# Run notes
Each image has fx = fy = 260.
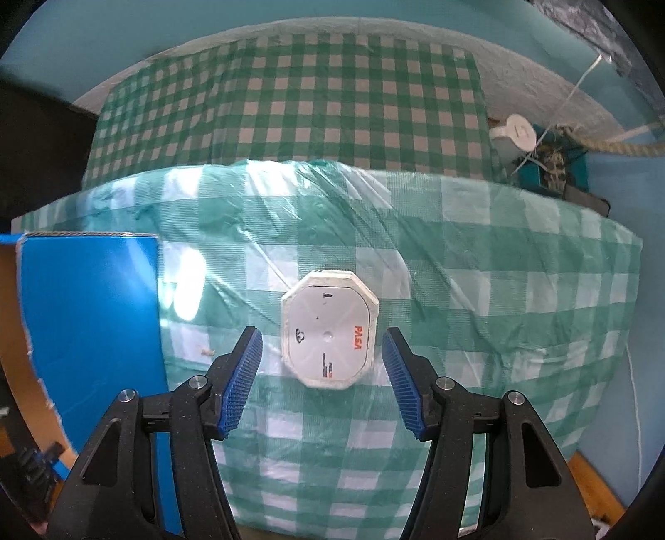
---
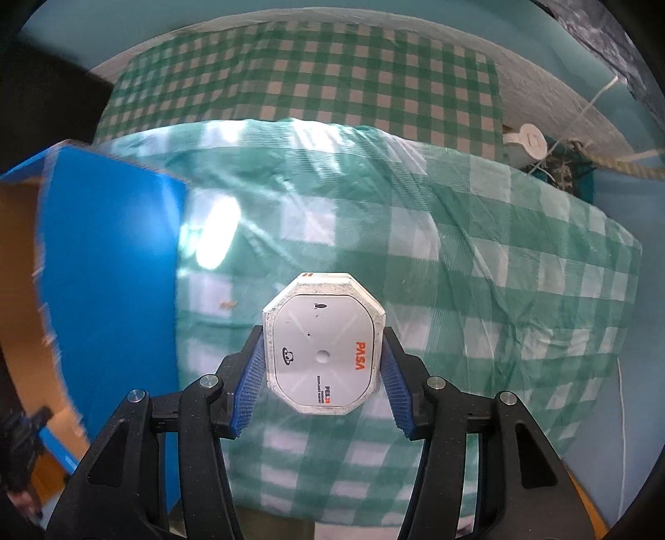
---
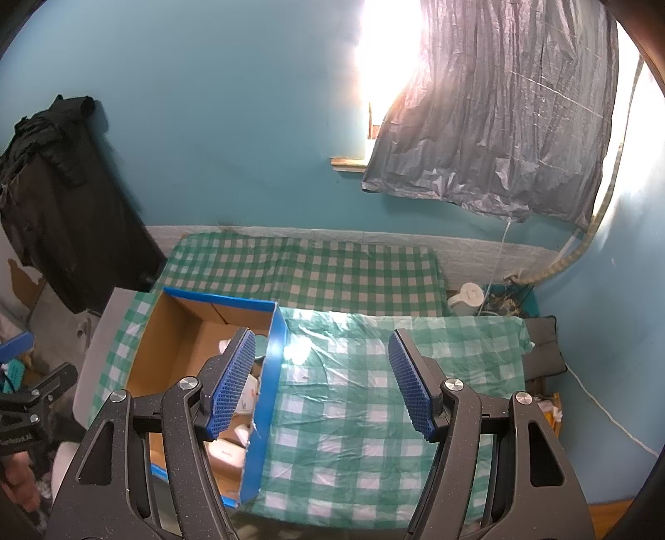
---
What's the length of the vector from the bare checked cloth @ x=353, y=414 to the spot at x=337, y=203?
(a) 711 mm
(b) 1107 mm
a

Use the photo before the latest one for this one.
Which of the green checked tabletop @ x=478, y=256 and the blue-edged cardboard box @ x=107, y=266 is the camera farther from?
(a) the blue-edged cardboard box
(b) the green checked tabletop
b

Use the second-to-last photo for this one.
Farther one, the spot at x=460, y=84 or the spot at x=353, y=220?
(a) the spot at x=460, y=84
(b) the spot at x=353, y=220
a

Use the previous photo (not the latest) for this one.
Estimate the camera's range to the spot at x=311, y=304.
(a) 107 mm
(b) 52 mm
a

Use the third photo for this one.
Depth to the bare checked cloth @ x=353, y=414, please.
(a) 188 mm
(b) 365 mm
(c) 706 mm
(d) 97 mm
b

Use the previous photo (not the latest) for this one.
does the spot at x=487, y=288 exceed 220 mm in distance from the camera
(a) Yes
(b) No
b

